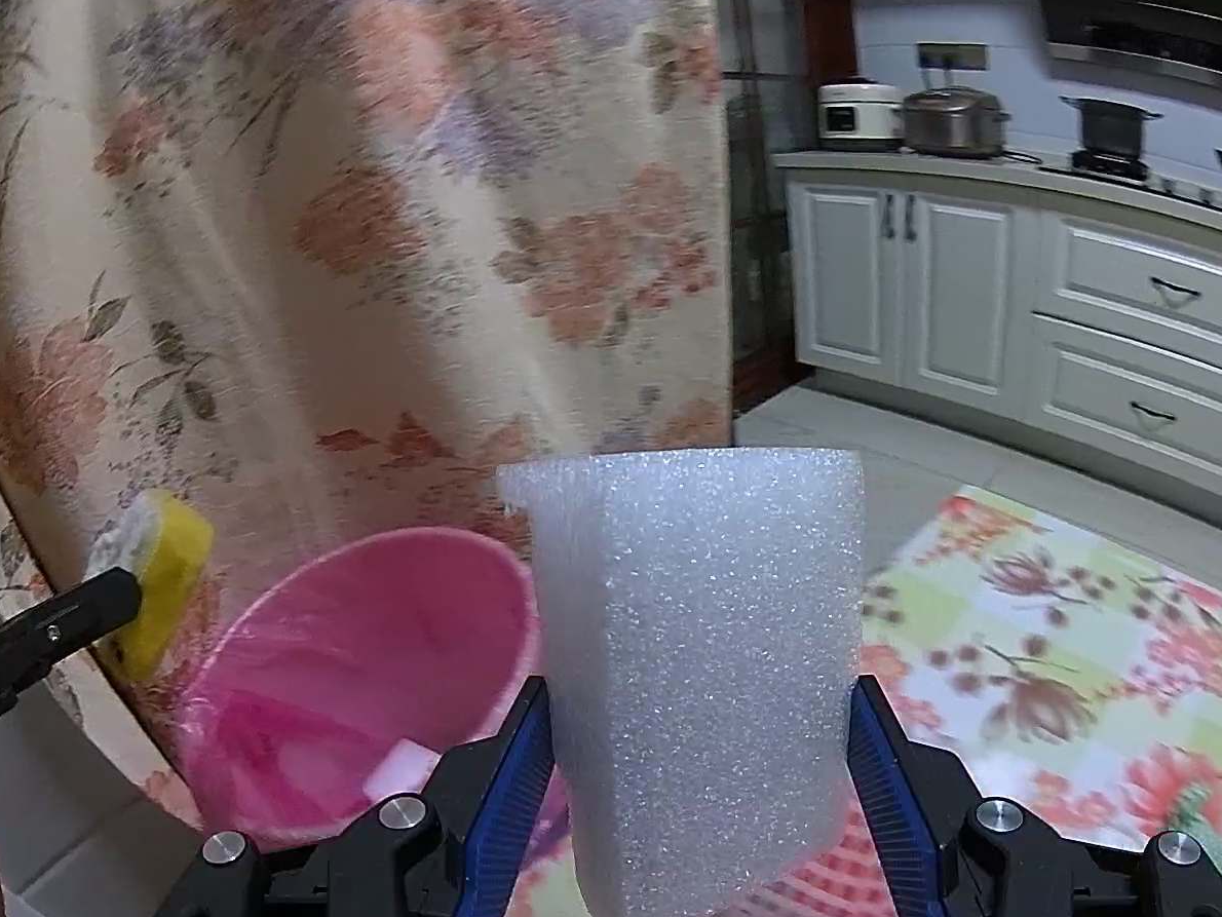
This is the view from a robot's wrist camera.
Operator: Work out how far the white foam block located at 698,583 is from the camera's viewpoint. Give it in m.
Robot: 0.094
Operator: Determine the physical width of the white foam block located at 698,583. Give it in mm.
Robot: 53
